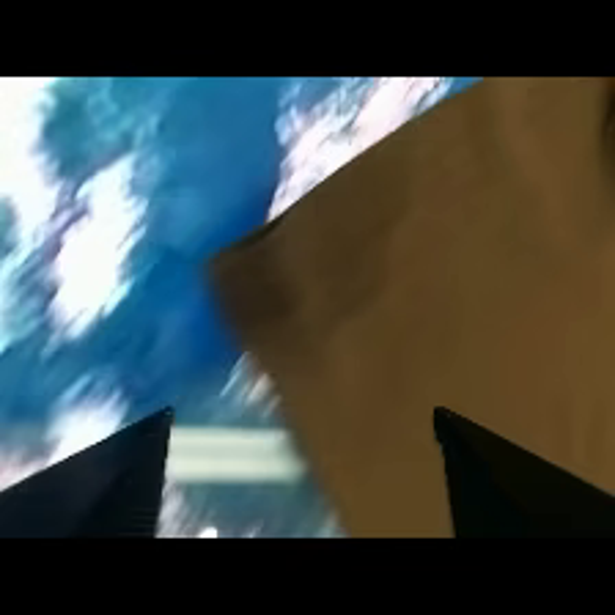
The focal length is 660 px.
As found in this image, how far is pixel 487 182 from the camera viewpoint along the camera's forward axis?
219 mm

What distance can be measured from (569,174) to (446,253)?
0.060 m

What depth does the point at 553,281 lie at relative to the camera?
9.71 inches

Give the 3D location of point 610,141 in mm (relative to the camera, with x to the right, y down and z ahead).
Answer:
(119, -65, 242)

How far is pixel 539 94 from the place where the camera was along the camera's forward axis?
0.724 ft

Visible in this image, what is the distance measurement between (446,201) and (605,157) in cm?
7.5

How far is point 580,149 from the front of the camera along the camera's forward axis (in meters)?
0.236

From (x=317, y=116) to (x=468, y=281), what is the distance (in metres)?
0.081

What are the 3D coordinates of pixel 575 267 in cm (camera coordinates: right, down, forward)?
(10.9, -1.9, 25.0)

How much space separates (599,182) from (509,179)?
0.046 metres

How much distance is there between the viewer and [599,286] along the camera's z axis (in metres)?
0.260

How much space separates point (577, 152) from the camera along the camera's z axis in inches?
9.27

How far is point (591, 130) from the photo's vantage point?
23.6 centimetres

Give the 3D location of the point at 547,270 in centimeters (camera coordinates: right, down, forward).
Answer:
(9.6, -1.8, 24.4)

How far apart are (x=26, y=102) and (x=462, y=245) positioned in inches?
5.52

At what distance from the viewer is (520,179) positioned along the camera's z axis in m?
0.226

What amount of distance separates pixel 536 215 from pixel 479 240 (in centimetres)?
2.7

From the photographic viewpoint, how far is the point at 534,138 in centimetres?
22.4
